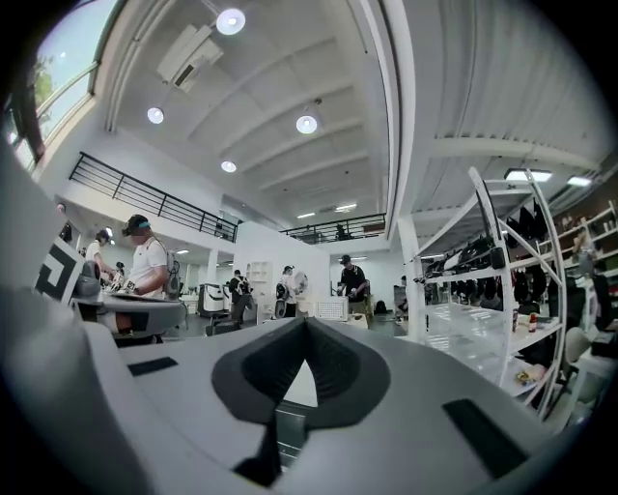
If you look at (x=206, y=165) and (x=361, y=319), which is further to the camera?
(x=206, y=165)

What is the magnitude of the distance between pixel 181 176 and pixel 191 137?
1471 mm

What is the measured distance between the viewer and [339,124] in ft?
11.787

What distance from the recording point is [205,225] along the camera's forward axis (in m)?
4.815

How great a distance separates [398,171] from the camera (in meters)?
1.710

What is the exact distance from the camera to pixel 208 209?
4.944 meters

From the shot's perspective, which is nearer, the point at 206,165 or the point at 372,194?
the point at 206,165

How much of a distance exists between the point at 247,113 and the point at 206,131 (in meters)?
1.668

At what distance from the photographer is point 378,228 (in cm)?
464.0

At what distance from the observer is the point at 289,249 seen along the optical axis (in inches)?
177.16

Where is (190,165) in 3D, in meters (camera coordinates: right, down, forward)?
(-4.402, -3.002, 4.249)

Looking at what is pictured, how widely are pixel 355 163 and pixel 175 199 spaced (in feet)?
21.643

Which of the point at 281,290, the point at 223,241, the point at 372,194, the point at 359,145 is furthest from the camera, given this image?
the point at 372,194

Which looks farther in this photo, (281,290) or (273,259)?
(273,259)

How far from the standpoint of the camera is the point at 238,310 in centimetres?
197.9

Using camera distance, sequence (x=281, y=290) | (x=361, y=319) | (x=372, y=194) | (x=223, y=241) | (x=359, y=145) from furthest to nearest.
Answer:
(x=372, y=194) > (x=223, y=241) > (x=359, y=145) > (x=281, y=290) > (x=361, y=319)

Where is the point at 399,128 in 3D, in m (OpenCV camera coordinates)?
(0.929, -1.185, 1.097)

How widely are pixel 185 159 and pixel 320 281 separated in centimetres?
641.3

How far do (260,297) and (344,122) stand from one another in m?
5.847

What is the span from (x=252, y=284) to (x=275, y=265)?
1.073 metres

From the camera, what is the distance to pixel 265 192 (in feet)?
22.737

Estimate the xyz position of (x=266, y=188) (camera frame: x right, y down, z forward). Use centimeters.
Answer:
(-196.6, -272.4, 656.1)

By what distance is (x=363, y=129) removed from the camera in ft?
11.903
